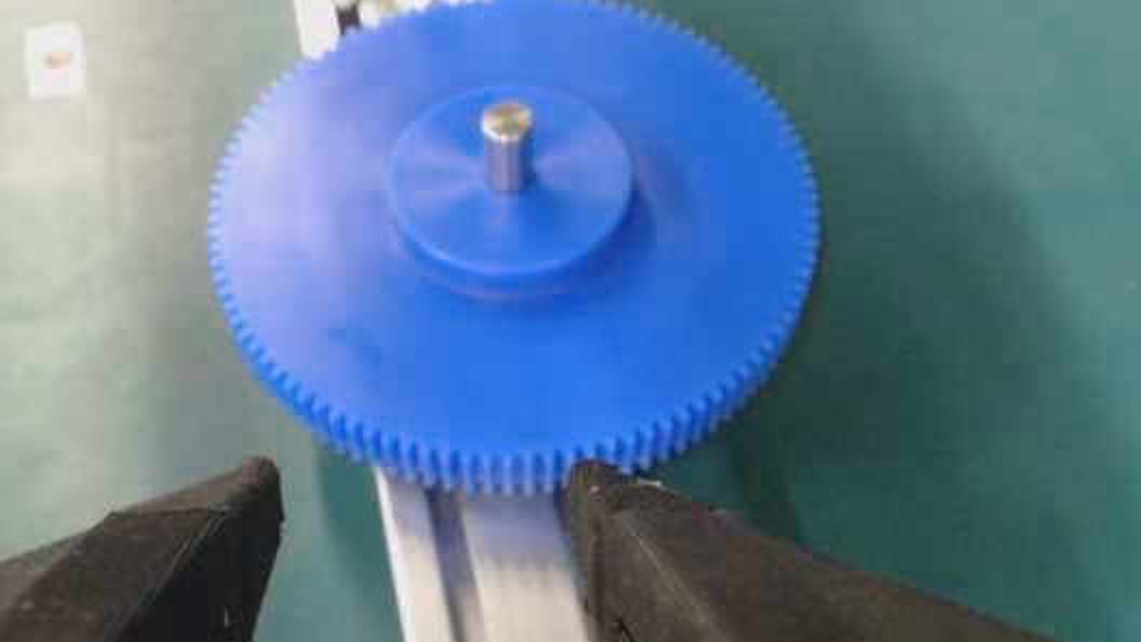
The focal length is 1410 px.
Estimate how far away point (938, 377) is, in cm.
37.6
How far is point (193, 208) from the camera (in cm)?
42.2
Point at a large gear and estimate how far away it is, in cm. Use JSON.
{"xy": [476, 336], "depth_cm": 33.1}
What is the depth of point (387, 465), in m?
0.326
